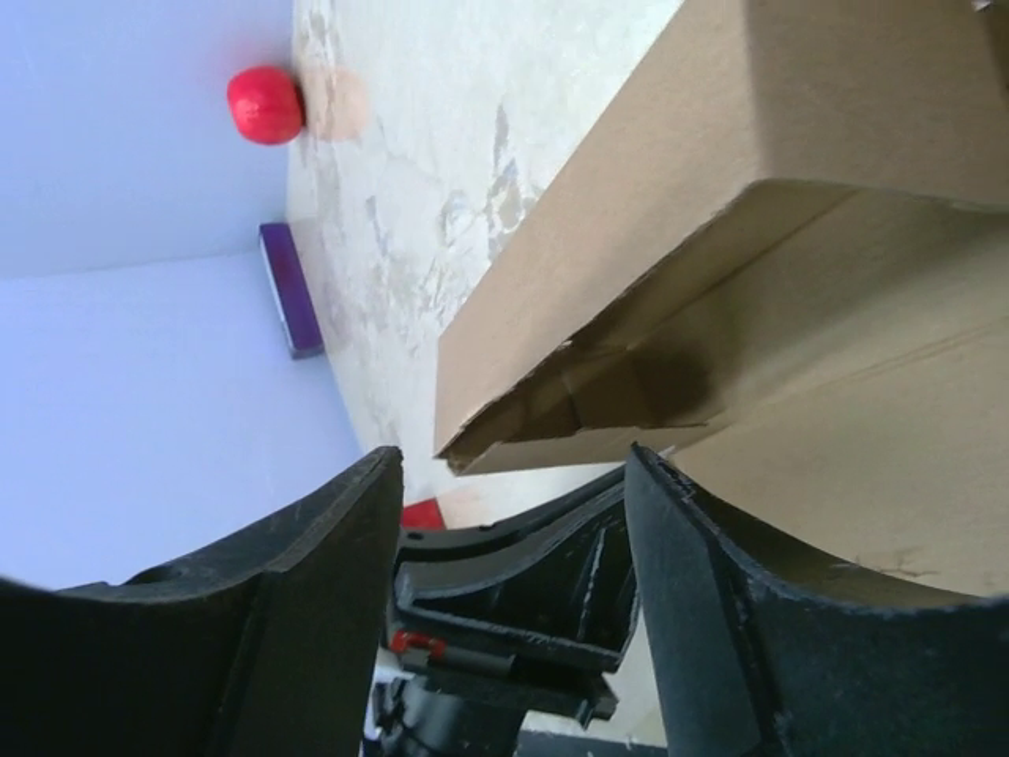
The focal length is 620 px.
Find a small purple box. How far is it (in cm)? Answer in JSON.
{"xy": [278, 248], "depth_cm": 85.7}
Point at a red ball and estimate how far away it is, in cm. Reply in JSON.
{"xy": [264, 101], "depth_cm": 62.2}
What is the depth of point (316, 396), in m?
0.861
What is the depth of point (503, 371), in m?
0.178
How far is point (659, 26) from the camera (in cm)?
22.3
